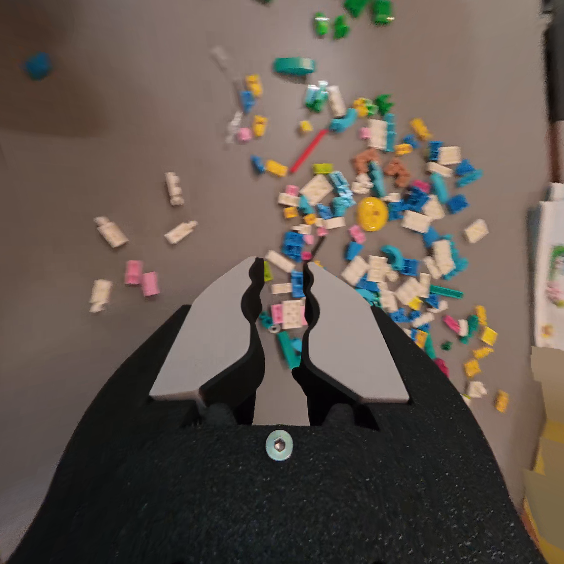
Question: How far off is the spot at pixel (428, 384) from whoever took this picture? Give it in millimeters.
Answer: The camera is 66 millimeters from the spot at pixel (428, 384).

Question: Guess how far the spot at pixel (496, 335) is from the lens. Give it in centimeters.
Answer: It's about 27.5 centimeters away.

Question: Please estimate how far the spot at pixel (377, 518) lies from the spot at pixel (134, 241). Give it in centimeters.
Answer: Close to 19.4 centimeters.

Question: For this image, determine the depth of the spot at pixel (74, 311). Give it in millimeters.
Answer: 165 millimeters.

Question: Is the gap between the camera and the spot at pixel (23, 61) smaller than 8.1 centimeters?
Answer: No

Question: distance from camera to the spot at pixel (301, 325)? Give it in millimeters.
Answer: It's roughly 207 millimeters from the lens.

